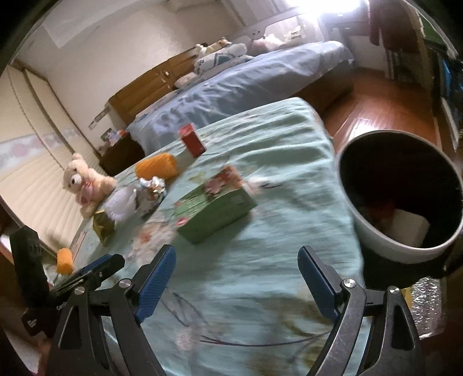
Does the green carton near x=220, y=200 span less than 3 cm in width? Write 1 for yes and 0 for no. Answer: 0
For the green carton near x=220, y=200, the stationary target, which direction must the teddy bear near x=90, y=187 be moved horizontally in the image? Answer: Right
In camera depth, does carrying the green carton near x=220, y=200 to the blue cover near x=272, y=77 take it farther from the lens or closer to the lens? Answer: Farther
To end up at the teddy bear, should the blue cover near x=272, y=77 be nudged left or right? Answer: Left
